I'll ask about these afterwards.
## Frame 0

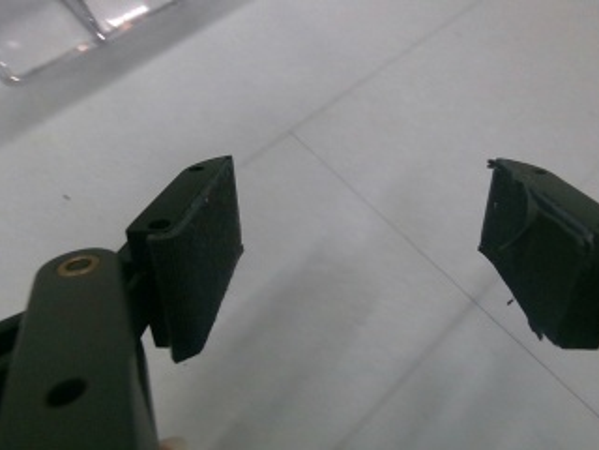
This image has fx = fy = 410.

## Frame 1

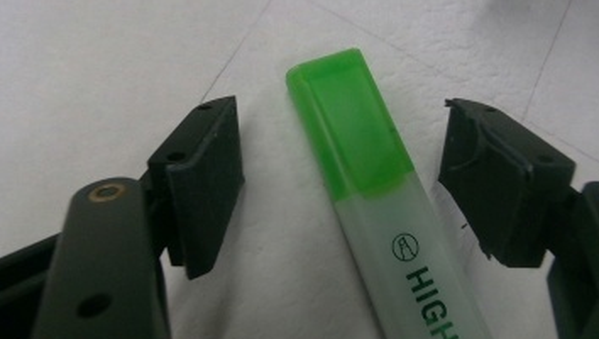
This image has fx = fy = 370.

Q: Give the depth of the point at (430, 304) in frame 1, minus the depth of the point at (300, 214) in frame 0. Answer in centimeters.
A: -6 centimetres
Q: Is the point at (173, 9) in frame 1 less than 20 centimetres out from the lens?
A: Yes
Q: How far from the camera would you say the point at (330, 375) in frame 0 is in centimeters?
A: 12 centimetres
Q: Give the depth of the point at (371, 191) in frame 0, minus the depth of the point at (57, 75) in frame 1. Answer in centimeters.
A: 4 centimetres
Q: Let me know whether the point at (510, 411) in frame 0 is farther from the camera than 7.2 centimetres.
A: Yes
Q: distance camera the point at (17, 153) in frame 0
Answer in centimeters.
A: 16 centimetres
